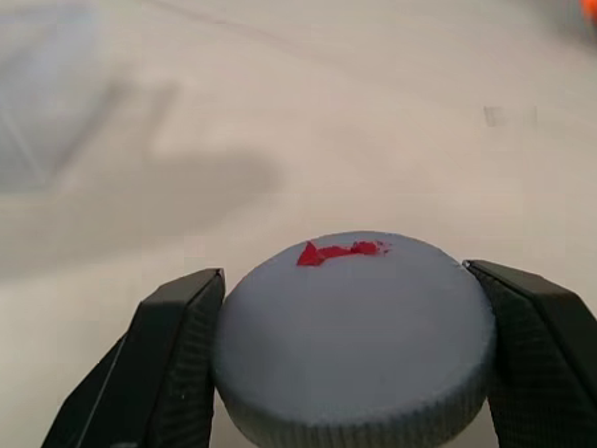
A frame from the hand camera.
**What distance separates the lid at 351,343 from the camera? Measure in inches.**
3.1

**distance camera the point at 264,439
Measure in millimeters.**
72

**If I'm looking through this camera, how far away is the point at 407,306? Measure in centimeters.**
8.3

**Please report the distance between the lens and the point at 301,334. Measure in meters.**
0.081

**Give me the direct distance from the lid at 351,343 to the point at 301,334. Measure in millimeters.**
8

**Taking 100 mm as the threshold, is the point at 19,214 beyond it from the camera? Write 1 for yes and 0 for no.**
1

